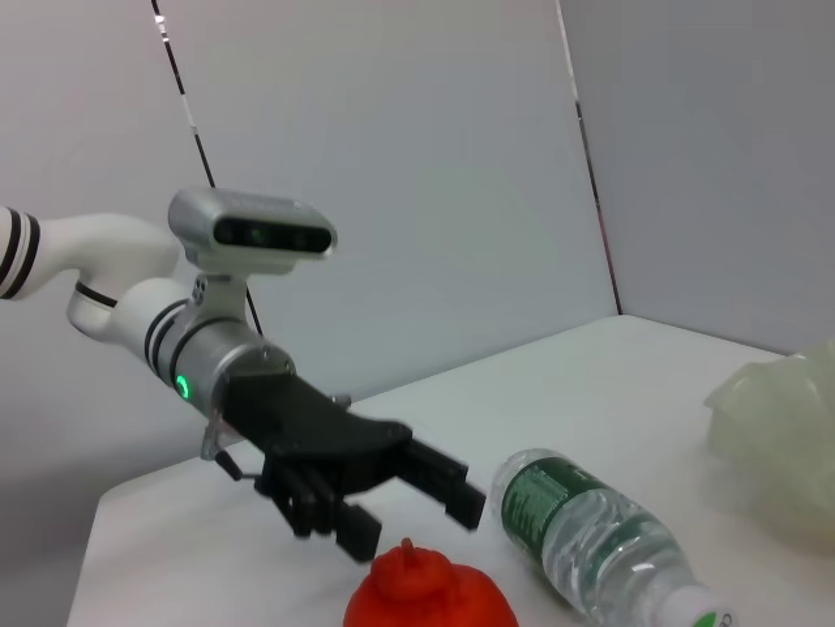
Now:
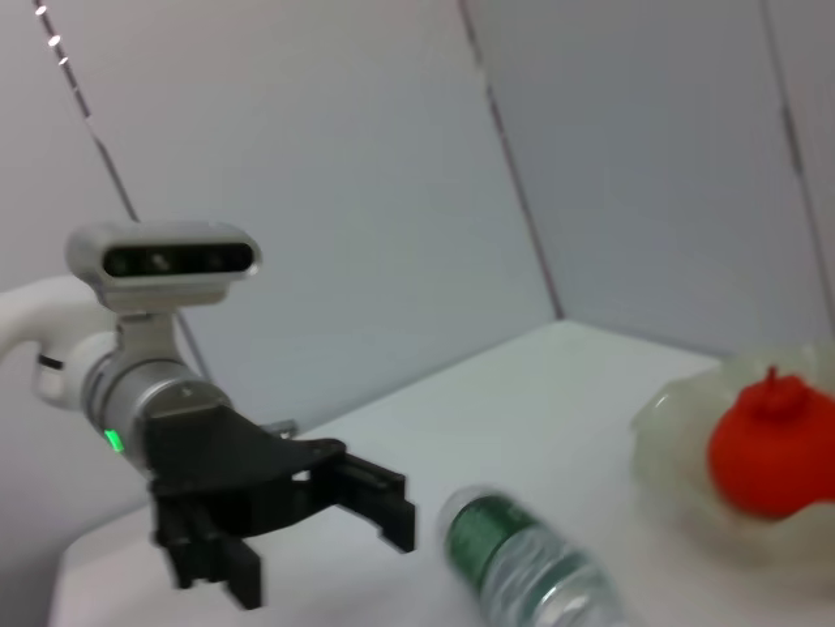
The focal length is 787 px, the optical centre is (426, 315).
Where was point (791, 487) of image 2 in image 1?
out of view
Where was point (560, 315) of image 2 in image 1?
[621, 311]
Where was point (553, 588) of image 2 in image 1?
[620, 548]
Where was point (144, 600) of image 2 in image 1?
[183, 544]
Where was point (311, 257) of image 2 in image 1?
[375, 227]
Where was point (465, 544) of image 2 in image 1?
[525, 499]
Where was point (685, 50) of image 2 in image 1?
[789, 25]
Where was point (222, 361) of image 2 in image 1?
[277, 322]
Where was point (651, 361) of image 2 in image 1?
[720, 356]
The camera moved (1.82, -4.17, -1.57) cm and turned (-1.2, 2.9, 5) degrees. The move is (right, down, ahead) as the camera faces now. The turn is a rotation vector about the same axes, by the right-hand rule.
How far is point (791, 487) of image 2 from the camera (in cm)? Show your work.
Same point in image 1: out of view, so can't triangulate
Depth ≈ 43.8 cm
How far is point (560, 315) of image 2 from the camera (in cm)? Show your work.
Same point in image 1: (621, 311)
Lens distortion: small
With the camera's turn undone = (621, 311) rotated by (1.2, -2.9, -5) degrees = (578, 280)
Shift in y = 280 - 315 = -35 px
Pixels from centre = 280 - 315 = -35 px
Depth = (focal length · move down - pixels from centre · move ahead) / shift = (787 · (-4.17) - (-35) · (-1.57)) / (-35) = (-3281.79 - 54.95) / (-35) = -3336.74 / (-35) = 95.3 cm
